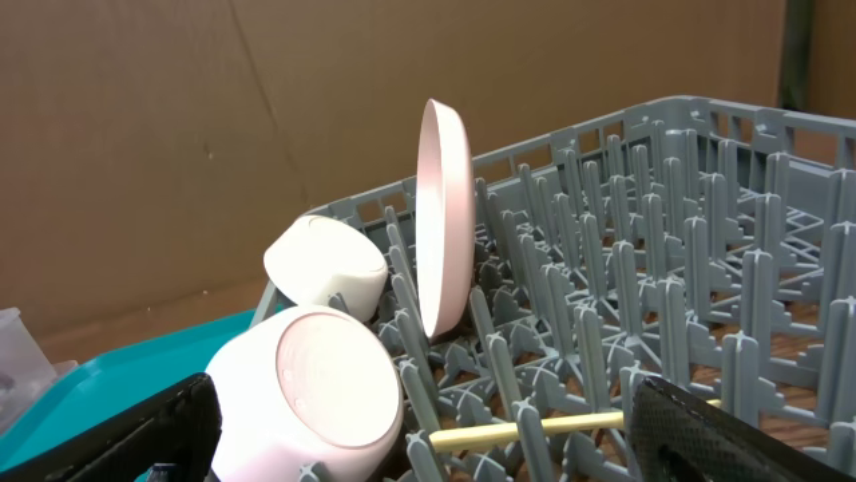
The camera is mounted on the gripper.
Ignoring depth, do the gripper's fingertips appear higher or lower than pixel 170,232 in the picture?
lower

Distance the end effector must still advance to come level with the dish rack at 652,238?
10.2 inches

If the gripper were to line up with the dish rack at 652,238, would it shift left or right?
right

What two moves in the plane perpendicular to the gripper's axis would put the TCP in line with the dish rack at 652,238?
right: 7.4 inches / down: 3.1 inches

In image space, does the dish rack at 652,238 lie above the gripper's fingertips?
yes

